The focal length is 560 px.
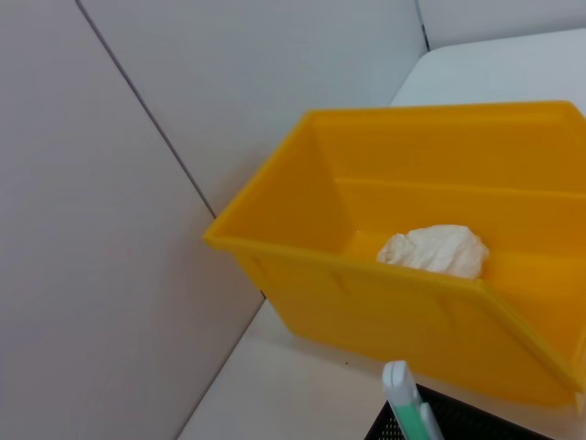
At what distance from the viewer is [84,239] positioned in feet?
1.082

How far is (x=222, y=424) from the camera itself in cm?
39.4

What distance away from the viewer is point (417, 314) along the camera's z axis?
0.961ft

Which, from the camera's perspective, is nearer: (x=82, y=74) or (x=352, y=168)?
(x=82, y=74)

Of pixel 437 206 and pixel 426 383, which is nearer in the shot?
pixel 426 383

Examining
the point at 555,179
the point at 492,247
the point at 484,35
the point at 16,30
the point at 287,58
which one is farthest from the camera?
the point at 484,35

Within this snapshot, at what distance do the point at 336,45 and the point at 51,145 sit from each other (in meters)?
0.307

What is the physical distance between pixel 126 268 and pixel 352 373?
0.544ft

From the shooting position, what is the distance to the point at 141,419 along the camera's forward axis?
1.229 ft

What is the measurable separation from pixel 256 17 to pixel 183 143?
0.411ft

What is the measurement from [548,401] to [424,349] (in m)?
0.067

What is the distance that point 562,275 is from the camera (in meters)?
0.369

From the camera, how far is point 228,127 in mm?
420

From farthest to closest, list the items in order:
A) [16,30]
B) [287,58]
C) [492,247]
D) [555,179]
[287,58]
[492,247]
[555,179]
[16,30]

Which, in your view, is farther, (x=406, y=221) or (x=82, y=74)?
(x=406, y=221)

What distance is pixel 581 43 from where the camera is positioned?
56.1 centimetres

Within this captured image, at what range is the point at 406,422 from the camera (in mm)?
223

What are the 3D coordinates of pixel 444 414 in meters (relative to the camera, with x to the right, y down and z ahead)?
(0.063, 0.078, 0.227)

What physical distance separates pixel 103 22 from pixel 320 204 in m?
0.199

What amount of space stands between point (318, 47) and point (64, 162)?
0.895ft

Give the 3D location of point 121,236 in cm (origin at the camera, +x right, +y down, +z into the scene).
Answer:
(-10.3, 0.9, 35.0)

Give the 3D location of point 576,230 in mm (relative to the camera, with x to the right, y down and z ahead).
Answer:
(182, 5, 355)

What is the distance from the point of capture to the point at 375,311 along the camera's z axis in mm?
316
